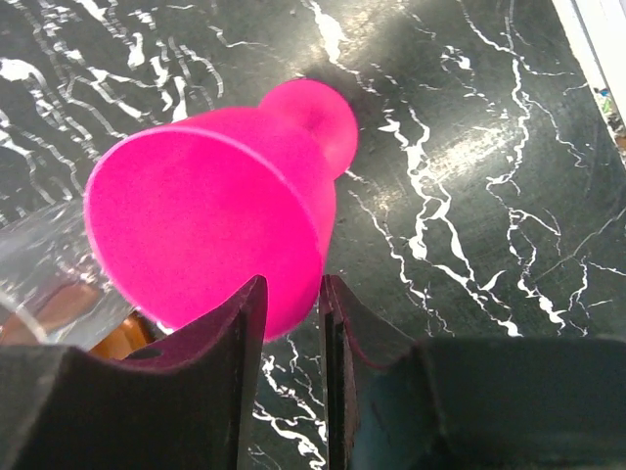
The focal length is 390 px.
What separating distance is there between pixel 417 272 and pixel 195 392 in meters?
0.274

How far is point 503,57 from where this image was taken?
22.9 centimetres

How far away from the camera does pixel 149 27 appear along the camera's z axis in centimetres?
25.6

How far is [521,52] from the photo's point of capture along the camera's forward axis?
0.226m

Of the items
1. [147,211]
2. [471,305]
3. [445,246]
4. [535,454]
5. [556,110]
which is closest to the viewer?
[535,454]

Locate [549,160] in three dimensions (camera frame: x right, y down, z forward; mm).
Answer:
(155, -52, 251)

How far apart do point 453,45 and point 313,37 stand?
0.086 metres

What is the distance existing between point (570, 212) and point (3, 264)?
32.1cm

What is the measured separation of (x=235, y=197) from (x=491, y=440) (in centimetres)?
19.1

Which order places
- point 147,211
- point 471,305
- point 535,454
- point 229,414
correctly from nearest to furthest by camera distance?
point 535,454, point 229,414, point 147,211, point 471,305

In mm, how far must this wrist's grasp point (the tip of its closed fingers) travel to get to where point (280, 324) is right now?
22

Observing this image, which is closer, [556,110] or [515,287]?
[556,110]

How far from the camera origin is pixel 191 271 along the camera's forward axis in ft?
0.584

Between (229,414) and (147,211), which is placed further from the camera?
(147,211)

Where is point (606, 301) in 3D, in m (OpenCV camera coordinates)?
(0.224, 0.048, 0.290)

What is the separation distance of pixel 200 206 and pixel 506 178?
7.96 inches

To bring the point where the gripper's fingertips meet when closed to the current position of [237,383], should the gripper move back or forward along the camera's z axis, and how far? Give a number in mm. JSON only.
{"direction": "back", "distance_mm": 62}

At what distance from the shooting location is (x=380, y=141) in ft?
0.869

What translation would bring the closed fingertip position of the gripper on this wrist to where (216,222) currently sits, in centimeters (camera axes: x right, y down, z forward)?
(-4.2, -2.5, 4.8)

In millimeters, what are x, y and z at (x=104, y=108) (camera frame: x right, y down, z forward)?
(-158, -98, 288)

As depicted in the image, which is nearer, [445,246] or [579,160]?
[579,160]

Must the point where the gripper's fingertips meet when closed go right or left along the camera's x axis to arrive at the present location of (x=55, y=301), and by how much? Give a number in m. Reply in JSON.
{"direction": "left", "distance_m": 0.095}

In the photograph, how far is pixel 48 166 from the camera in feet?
1.055

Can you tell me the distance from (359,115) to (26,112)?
0.860 feet

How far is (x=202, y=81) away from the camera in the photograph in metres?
0.267

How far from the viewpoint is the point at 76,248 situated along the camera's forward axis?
0.169 m

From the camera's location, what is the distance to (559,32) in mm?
219
